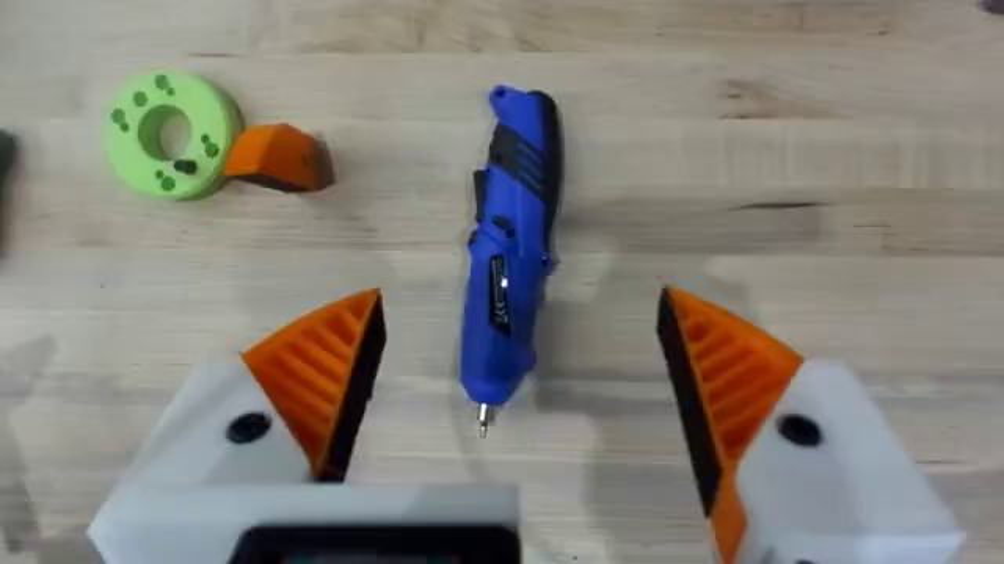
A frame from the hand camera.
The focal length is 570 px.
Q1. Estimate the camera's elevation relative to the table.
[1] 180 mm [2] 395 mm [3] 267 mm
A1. 2

